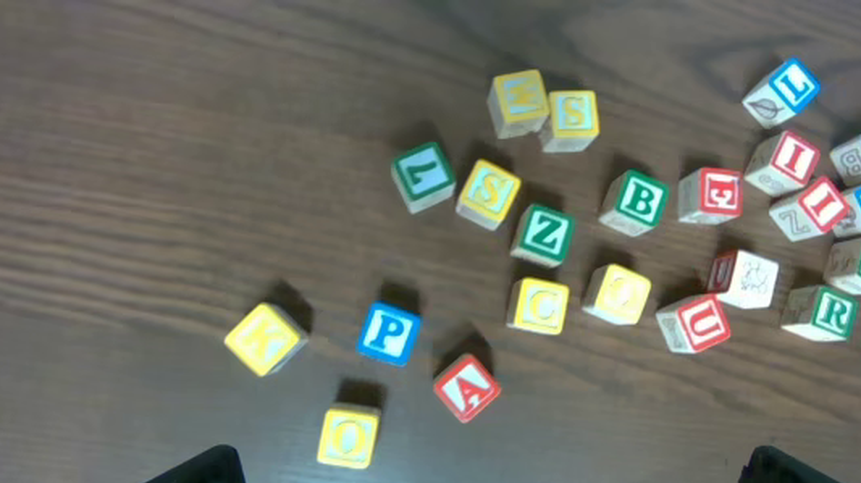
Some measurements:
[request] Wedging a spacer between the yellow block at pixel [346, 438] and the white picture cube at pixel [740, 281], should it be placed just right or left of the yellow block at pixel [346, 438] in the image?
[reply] right
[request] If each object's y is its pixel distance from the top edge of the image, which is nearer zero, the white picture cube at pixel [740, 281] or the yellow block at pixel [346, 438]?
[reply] the white picture cube
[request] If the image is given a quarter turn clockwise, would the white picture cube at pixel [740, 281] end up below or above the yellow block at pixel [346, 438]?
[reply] below
